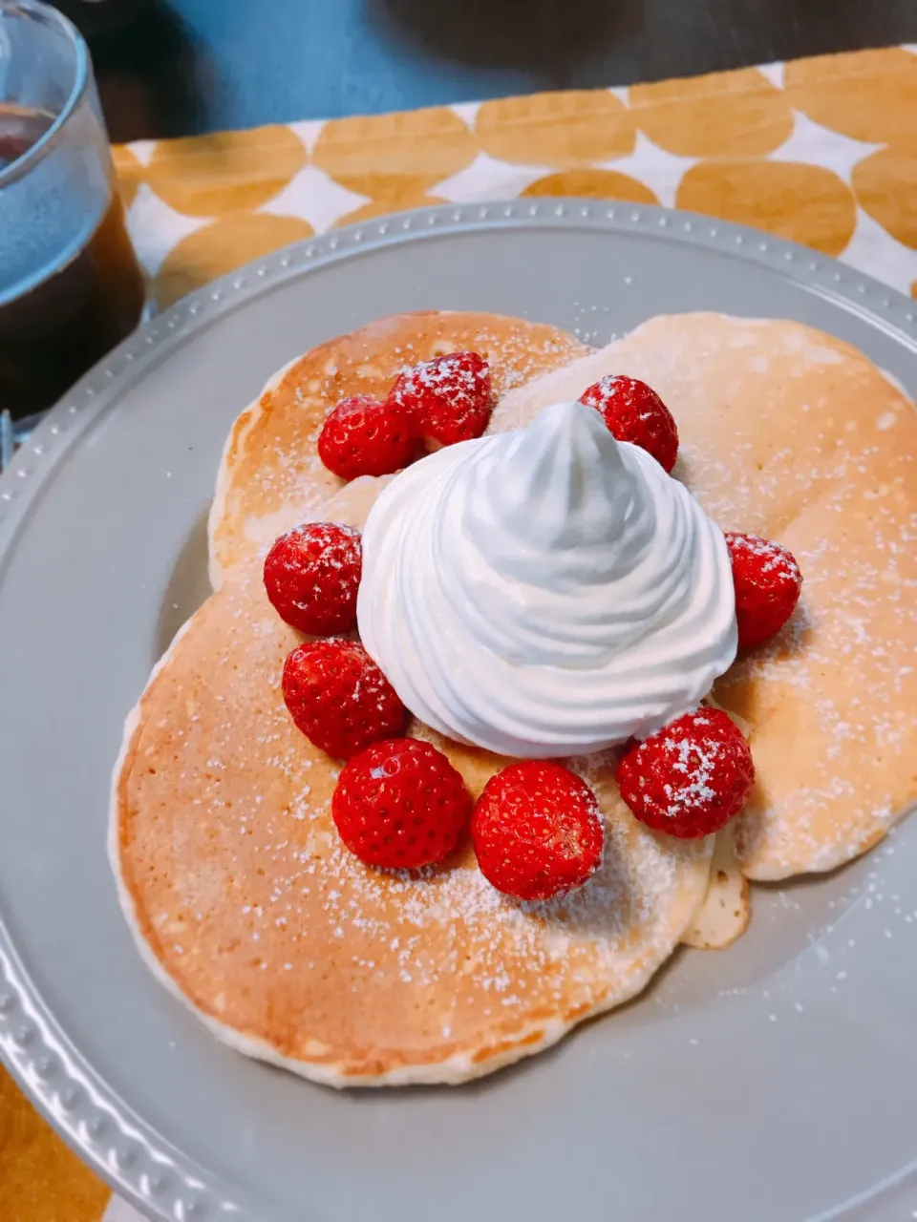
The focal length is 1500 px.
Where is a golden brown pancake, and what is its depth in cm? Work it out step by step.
Location: (341, 916)
Edges: (121, 759), (606, 1008)
Apparent span = sqrt((606 - 121)**2 + (1008 - 759)**2) = 545 px
Real span ~ 10.3 cm
Depth = focal length * real span / apparent span = 1500 * 10.3 / 545 = 28.3 cm
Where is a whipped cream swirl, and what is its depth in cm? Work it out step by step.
Location: (544, 590)
Edges: (365, 565), (735, 620)
Apparent span = sqrt((735 - 365)**2 + (620 - 565)**2) = 374 px
Real span ~ 7.1 cm
Depth = focal length * real span / apparent span = 1500 * 7.1 / 374 = 28.5 cm
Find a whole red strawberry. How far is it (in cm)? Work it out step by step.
Location: (537, 832)
Edges: (528, 760), (545, 898)
Apparent span = sqrt((545 - 528)**2 + (898 - 760)**2) = 139 px
Real span ~ 2.5 cm
Depth = focal length * real span / apparent span = 1500 * 2.5 / 139 = 27.0 cm
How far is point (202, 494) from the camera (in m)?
0.347
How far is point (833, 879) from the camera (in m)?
0.291
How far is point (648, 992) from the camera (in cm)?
28.3
